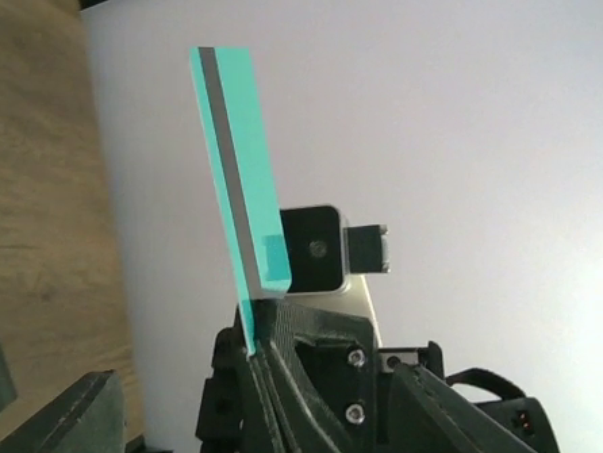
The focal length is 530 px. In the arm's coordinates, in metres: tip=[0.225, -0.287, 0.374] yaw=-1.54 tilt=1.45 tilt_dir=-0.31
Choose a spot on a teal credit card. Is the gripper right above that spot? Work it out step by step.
Teal credit card: at (223, 73)
Where the gripper would land: left of the picture
Error right in the picture ≈ -0.015 m, after correcting for the viewing angle (in raw pixels, the point is right of the landing spot)
Error up in the picture ≈ 0.090 m
Picture right, in the arm's axes = (cos(yaw), sin(yaw)) = (cos(-1.54), sin(-1.54)) = (0.031, -1.000)
Picture up, in the arm's axes = (-sin(yaw), cos(yaw)) = (1.000, 0.031)
Move = error right × picture right + error up × picture up = -0.015 × (0.031, -1.000) + 0.090 × (1.000, 0.031) = (0.090, 0.018) m
New position = tip + move = (0.225, -0.287) + (0.090, 0.018) = (0.315, -0.269) m
Length of the move = √(0.090² + 0.018²) = 0.092 m
Lined up (within 0.02 m)? 0.092 ≥ 0.02, so no
